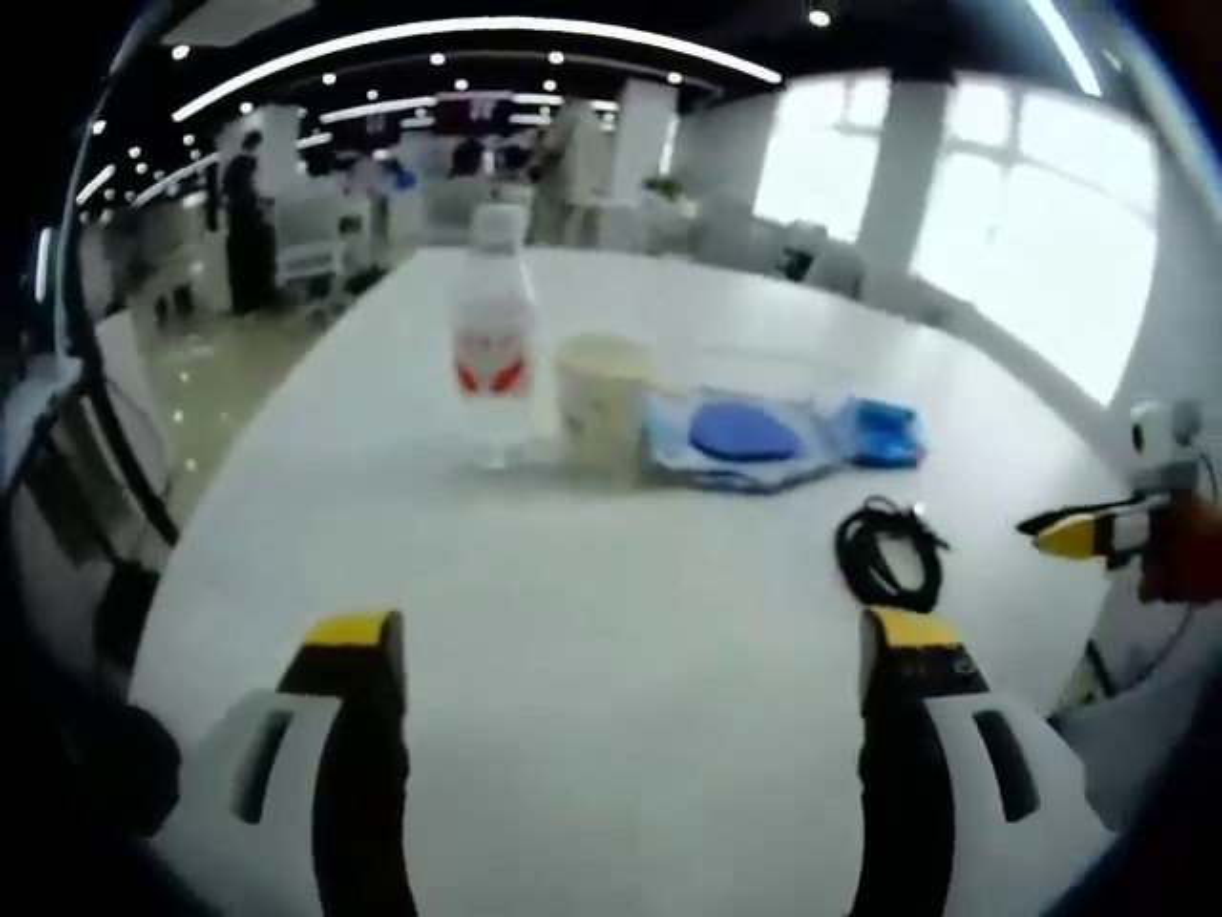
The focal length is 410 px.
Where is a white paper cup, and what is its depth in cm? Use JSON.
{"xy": [604, 371], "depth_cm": 24.9}
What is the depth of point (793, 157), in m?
3.10
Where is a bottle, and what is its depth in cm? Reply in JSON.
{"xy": [493, 297], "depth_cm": 20.5}
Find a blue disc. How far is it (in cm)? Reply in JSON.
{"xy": [732, 430], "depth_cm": 34.5}
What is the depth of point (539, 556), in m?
0.23
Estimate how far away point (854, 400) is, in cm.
36.8
